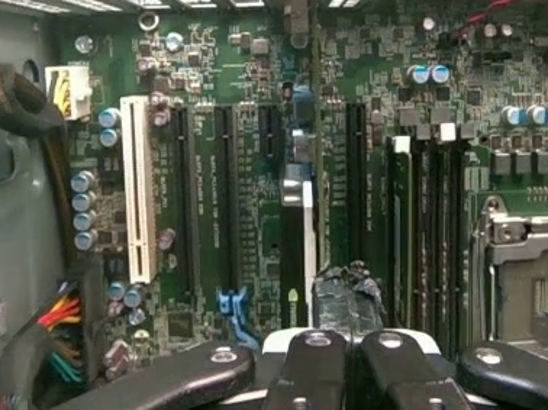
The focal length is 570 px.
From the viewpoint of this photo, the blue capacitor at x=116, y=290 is 27 centimeters away.
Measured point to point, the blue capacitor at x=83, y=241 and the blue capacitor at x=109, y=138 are 5 centimeters apart.
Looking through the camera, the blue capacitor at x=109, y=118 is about 26 centimeters away.
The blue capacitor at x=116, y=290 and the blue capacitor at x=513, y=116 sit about 21 centimeters from each other.
